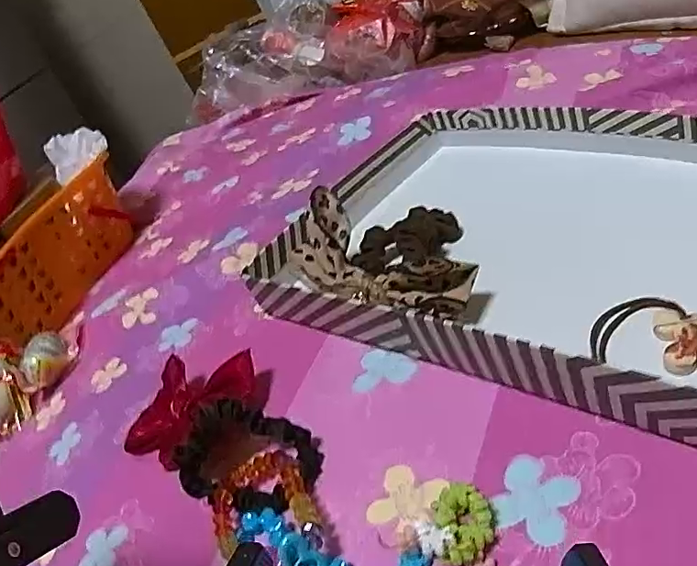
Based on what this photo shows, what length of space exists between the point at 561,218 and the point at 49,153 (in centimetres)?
59.7

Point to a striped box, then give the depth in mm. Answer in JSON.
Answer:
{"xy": [523, 366], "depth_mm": 226}

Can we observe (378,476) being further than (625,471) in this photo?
Yes

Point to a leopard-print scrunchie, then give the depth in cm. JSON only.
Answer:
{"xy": [335, 238], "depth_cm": 33.8}

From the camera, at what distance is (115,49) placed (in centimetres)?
154.0

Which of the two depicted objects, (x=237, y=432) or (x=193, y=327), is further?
(x=193, y=327)

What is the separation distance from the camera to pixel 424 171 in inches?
18.10

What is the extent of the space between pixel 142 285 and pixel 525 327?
1.329 ft

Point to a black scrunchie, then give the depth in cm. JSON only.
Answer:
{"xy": [257, 444], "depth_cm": 28.3}

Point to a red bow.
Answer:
(183, 403)

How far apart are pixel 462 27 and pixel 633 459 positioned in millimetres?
831

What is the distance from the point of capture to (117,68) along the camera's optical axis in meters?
1.583

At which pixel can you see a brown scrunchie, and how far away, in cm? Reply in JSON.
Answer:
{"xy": [413, 233], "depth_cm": 34.3}

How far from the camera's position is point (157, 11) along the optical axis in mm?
1373

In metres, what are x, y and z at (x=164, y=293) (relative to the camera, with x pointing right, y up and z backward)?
(-0.160, -0.004, -0.478)

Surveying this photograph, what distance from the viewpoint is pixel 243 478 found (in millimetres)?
261

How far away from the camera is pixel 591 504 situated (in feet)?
0.608

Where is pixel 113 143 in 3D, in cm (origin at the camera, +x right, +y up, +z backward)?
(-78.1, 49.6, -174.9)

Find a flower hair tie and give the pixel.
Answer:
(679, 334)

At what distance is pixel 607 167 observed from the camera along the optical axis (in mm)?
361

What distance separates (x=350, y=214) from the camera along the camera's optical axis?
1.406 feet

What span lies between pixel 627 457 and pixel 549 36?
2.696ft
